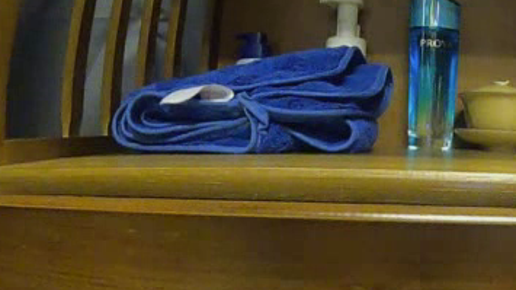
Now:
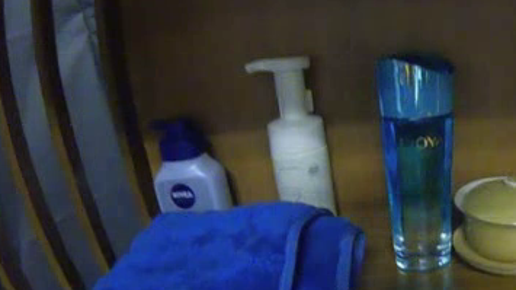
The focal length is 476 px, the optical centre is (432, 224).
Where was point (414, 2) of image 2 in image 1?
out of view
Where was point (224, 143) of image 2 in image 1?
hidden
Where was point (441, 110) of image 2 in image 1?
[449, 24]
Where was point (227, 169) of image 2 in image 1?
hidden
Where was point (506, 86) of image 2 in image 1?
[494, 35]
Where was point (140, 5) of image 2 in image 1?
out of view
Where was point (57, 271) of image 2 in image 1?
hidden
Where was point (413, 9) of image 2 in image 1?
out of view
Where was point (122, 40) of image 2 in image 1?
out of view
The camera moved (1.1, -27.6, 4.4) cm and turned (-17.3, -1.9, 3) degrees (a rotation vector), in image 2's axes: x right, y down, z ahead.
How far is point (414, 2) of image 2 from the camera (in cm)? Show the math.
Same point in image 1: out of view, so can't triangulate
Depth ≈ 34.0 cm
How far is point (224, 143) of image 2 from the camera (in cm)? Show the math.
Same point in image 1: hidden, so can't triangulate
Depth ≈ 39.7 cm
